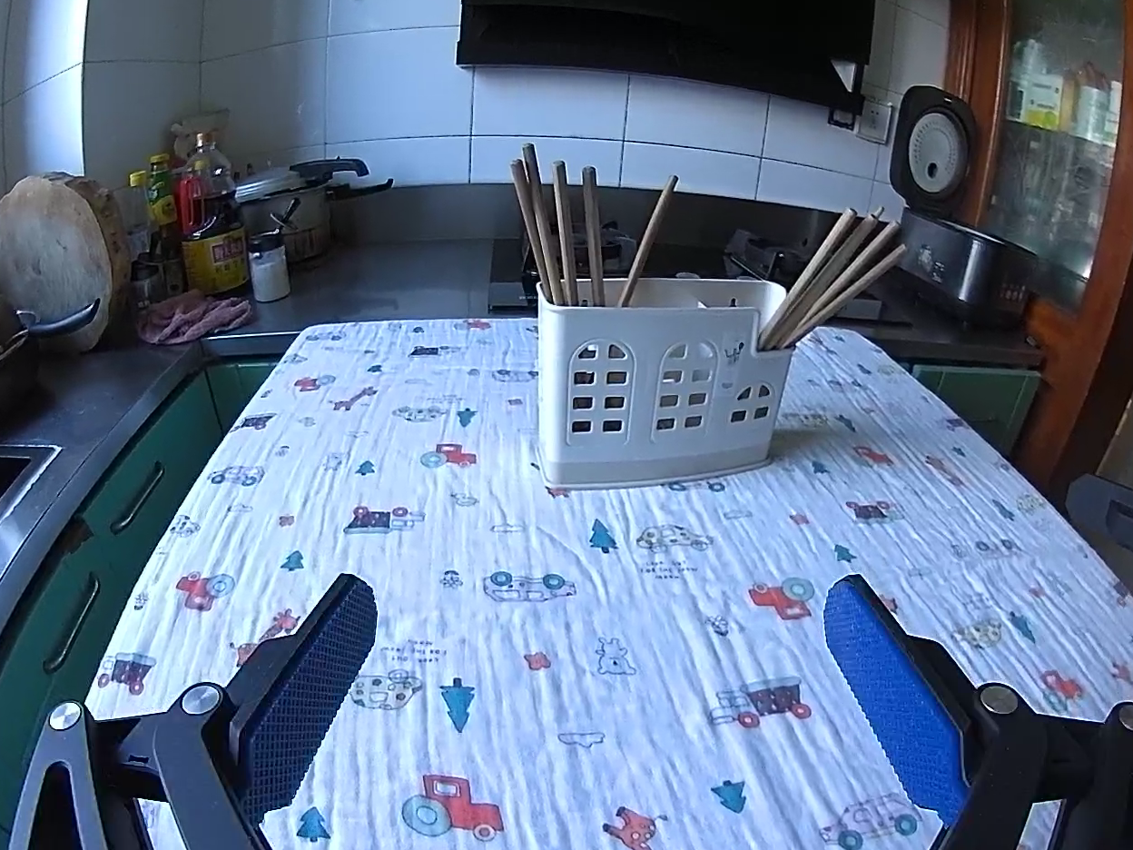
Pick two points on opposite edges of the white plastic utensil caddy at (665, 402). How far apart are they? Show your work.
Physical size ≈ 15.8 cm
Opposite edges: (664, 278), (667, 481)
Size in the image = √((667 - 664)² + (481 - 278)²) = 203 px
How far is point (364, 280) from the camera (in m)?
0.888
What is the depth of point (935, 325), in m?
0.954
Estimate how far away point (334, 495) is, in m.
0.394
